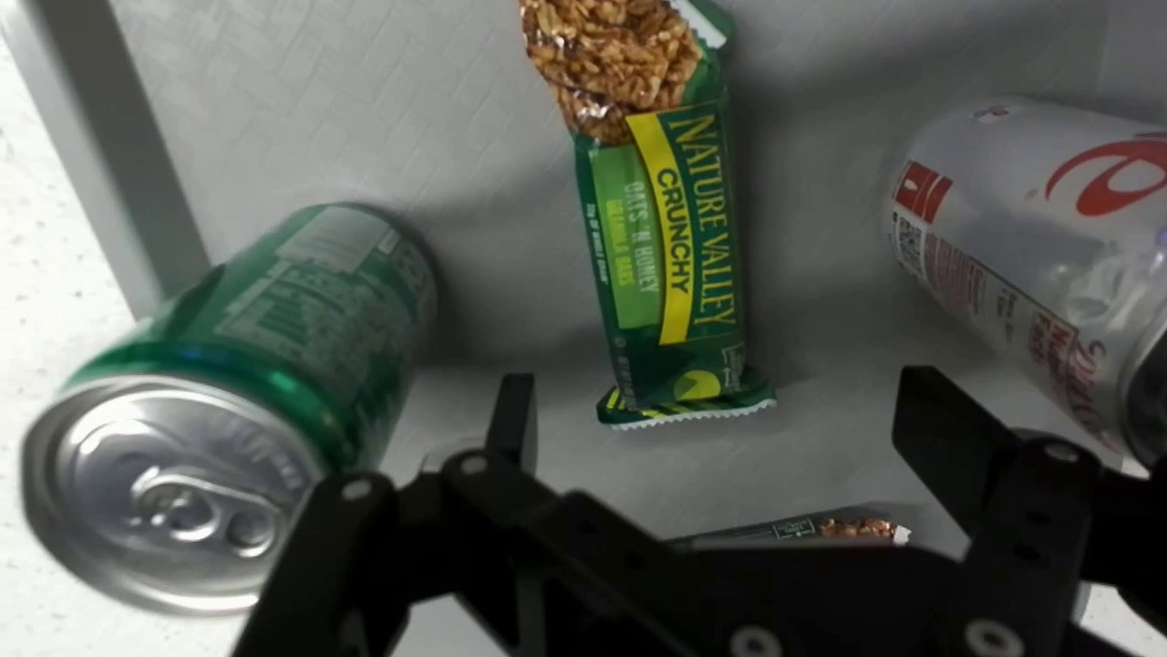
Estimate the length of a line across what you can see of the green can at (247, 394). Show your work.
Actual size ≈ 11.0 cm
Opposite edges: (81, 580), (399, 226)
Size in the image = √((399 − 81)² + (580 − 226)²) = 476 px
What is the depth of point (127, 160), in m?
0.185
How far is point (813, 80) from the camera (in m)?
0.186
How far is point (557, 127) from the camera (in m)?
0.192
